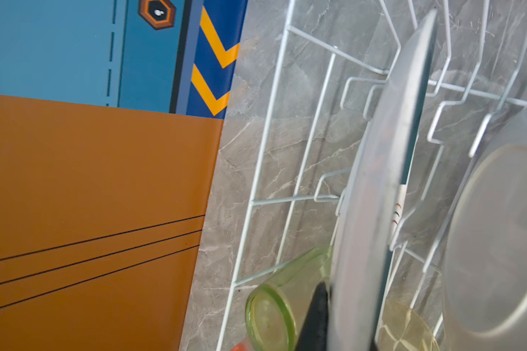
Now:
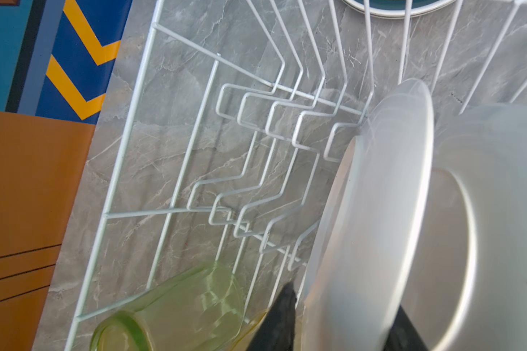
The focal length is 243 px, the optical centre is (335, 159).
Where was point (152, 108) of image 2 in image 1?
[267, 103]
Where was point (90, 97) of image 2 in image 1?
[219, 96]
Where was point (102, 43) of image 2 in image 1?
[226, 48]
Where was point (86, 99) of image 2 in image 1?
[216, 97]
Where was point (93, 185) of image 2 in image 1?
[224, 170]
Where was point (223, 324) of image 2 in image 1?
hidden
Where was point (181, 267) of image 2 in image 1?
[296, 246]
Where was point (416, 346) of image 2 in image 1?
on the gripper
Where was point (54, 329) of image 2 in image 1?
[203, 280]
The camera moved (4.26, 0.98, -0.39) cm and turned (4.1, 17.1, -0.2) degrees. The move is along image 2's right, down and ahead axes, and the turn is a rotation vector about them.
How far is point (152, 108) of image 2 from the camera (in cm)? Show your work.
In image 1: (267, 103)
Lens distortion: small
With the camera's turn undone = (267, 103) rotated by (-4.1, -17.1, 0.2) degrees = (181, 114)
Disparity in x = 181 - 152 = 29 px
Pixels from centre = 181 - 335 = -154 px
Depth = (focal length · move right - pixels from centre · move ahead) / disparity = (243 · 4.26 - (-154) · (-0.39)) / 29 = (1035.18 - 60.06) / 29 = 975.12 / 29 = 33.6 cm
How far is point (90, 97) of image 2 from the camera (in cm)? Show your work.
In image 1: (219, 96)
Lens distortion: small
With the camera's turn undone = (219, 96) rotated by (-4.1, -17.1, 0.2) degrees = (115, 102)
Disparity in x = 115 - 90 = 25 px
Pixels from centre = 115 - 335 = -220 px
Depth = (focal length · move right - pixels from centre · move ahead) / disparity = (243 · 4.26 - (-220) · (-0.39)) / 25 = (1035.18 - 85.8) / 25 = 949.38 / 25 = 38.0 cm
